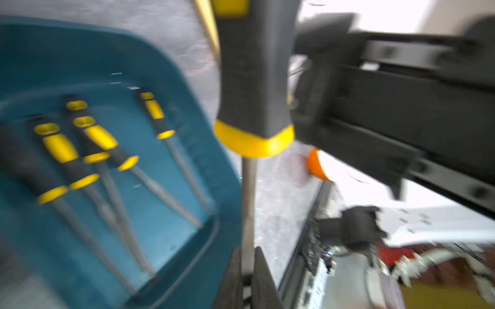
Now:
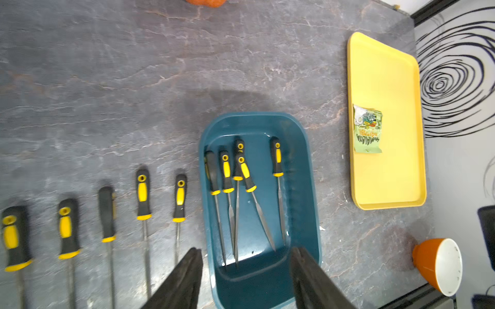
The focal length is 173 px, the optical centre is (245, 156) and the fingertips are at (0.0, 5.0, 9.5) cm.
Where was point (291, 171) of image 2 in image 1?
[181, 124]
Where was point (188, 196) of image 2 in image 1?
out of view
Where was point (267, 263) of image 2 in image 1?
[199, 246]
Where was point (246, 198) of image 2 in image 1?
[128, 181]
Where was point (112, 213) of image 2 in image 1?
out of view
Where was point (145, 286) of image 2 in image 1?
out of view
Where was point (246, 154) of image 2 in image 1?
[96, 114]
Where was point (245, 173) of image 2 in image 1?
[104, 141]
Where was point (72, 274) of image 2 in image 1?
out of view
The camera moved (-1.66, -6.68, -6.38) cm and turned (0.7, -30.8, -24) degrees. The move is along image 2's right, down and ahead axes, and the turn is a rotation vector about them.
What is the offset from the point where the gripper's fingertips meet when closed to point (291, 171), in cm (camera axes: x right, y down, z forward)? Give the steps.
Match in image 1: (181, 124)
Lens distortion: small
With the camera's turn undone = (181, 124) rotated by (-0.7, 30.8, 24) degrees = (292, 124)
Disparity in y = 124 - 171 = -47 px
Pixels from centre = 124 - 156 = -32 px
Depth = (focal length × move down - pixels from centre × move ahead) / disparity = (173 × (-6.68) - (-32) × (-6.38)) / (-47) = (-1155.64 - 204.16) / (-47) = -1359.8 / (-47) = 28.9 cm
Right of the camera = (x - centre x) × depth / focal length = (291 - 245) × 28.9 / 173 = 7.7 cm
Down from the camera = (y - centre y) × depth / focal length = (171 - 156) × 28.9 / 173 = 2.5 cm
From the fingertips = (right, down, depth) - fingertips = (7.7, 2.5, 28.9) - (0.0, 5.0, 9.5) = (7.7, -2.5, 19.4) cm
Would closing now pinch that exact spot? no
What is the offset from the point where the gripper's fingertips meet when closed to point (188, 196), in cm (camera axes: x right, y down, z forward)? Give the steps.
Match in image 1: out of view, so can't triangulate
Estimated depth ≈ 25.6 cm
Right of the camera ≈ -8.5 cm
Down from the camera ≈ 5.6 cm
From the fingertips = (right, down, depth) - fingertips = (-8.5, 5.6, 25.6) - (0.0, 5.0, 9.5) = (-8.5, 0.6, 16.1) cm
Would closing now pinch that exact spot? no
